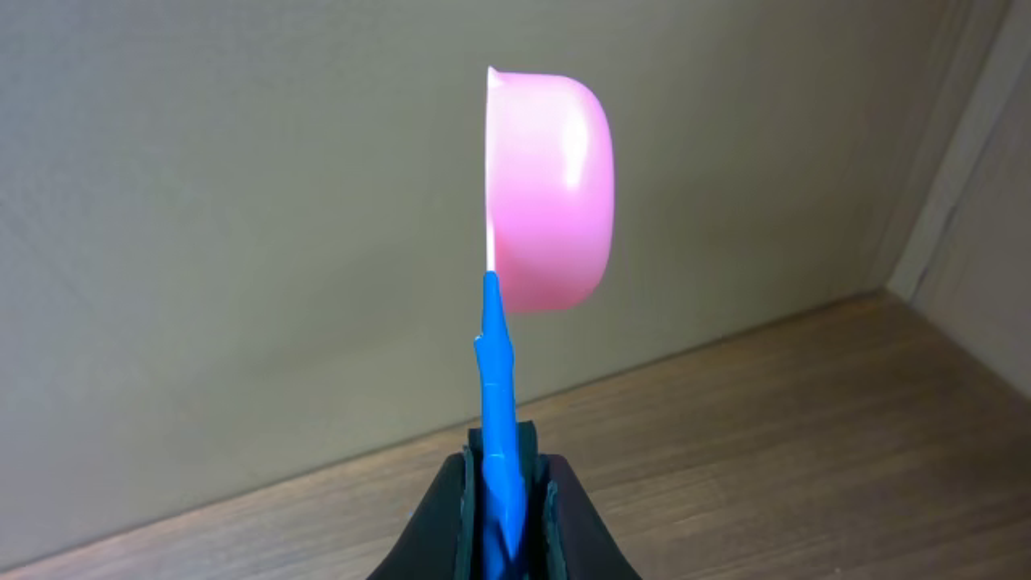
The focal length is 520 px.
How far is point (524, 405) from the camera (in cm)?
60.3
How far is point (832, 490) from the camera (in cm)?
47.7
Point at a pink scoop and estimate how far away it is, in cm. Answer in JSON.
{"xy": [550, 142], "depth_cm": 13.6}
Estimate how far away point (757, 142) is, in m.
0.456
